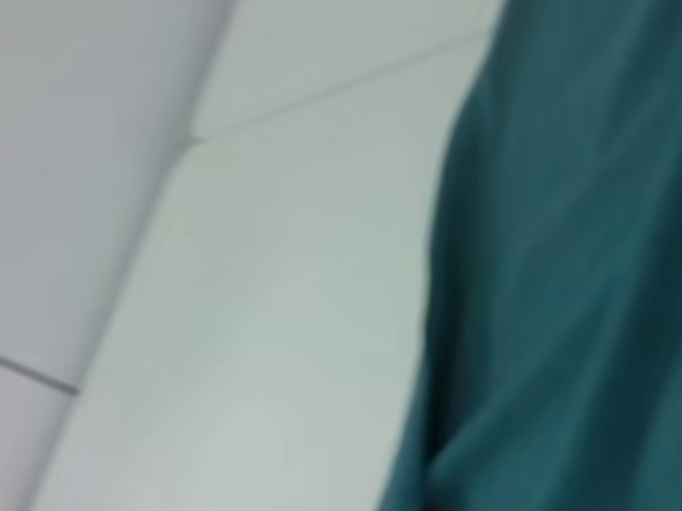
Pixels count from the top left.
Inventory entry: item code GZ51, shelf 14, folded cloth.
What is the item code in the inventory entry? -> The item code is GZ51.
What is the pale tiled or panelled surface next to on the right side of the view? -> It is next to a piece of draped fabric.
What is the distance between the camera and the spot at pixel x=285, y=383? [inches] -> Approximately 25.2 in.
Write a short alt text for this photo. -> A blurry close view of dark teal cloth beside pale panels with thin seams.
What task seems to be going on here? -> No clear task is visible.
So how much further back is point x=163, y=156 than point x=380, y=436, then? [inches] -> Approximately 15.6 in.
